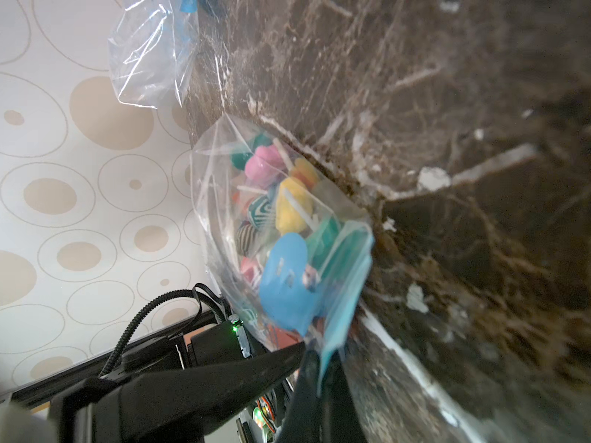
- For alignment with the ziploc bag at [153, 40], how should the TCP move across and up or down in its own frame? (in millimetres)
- You'd move 141 millimetres to the left and 120 millimetres up.
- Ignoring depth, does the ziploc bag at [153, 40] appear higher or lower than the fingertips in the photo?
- In the photo, the ziploc bag at [153, 40] appears higher than the fingertips.
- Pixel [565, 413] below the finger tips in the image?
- Yes.
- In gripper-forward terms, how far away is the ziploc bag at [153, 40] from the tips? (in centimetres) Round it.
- Around 18 centimetres to go.
